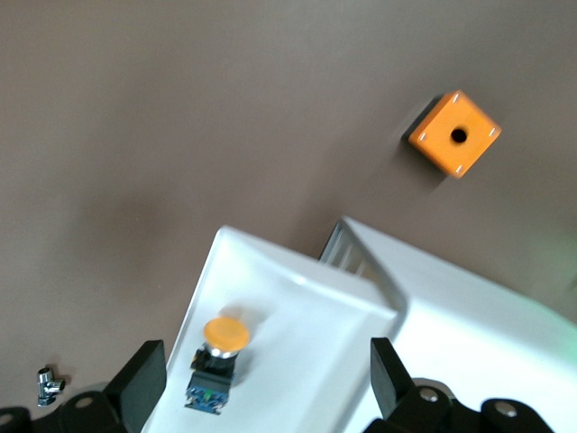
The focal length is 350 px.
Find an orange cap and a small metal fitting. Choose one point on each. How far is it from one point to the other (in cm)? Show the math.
Orange cap: at (227, 334), depth ≈ 28.4 cm
Small metal fitting: at (50, 387), depth ≈ 57.0 cm
Offset across the image ≈ 39.0 cm
Depth offset = 57.0 − 28.4 = 28.6 cm
Distance = √(offset across the image² + depth offset²) = √(39.0² + 28.6²) = 48.4 cm
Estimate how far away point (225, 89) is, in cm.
46.7
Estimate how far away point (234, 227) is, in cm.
51.8
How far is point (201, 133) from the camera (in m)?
0.48
